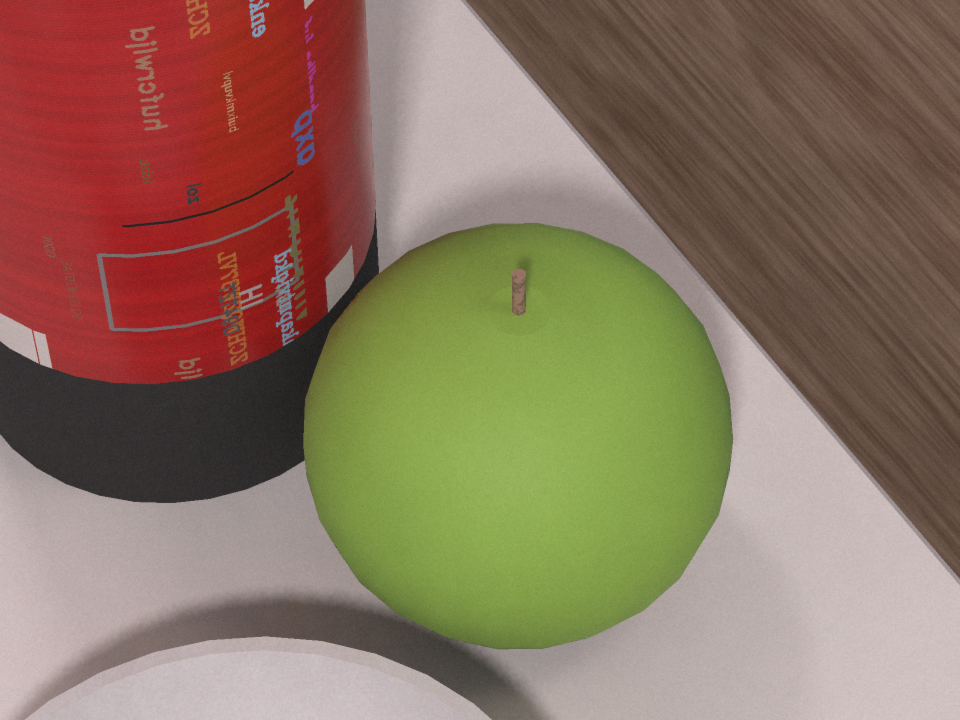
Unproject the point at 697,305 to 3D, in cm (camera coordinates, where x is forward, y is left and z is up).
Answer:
(59.6, -4.7, 1.2)

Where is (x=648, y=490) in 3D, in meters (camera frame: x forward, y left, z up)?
(0.495, -0.030, -0.023)

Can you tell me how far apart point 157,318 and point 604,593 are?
3.88 inches

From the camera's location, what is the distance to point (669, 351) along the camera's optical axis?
502mm

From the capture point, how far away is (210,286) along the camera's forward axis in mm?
514

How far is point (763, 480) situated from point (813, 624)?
0.118ft

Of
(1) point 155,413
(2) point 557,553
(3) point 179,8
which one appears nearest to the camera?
(3) point 179,8

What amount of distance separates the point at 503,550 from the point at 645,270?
63 mm

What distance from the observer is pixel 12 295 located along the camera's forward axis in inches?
20.55

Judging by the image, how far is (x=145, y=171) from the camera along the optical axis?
48.5 centimetres

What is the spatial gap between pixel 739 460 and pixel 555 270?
85mm

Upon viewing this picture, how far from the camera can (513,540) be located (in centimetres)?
49.1

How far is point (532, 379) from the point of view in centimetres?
49.0

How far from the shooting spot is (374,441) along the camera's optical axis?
49.6 cm

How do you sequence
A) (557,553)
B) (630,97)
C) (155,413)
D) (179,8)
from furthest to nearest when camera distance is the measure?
1. (630,97)
2. (155,413)
3. (557,553)
4. (179,8)

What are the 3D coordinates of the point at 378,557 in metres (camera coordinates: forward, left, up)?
(0.504, 0.019, -0.036)

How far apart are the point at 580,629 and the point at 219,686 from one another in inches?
2.66

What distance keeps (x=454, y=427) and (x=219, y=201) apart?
59 mm

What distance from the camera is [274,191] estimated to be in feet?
1.653

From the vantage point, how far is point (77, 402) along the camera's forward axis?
54.1cm

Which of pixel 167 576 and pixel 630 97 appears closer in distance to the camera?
pixel 167 576

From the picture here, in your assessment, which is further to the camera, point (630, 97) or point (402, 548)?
point (630, 97)
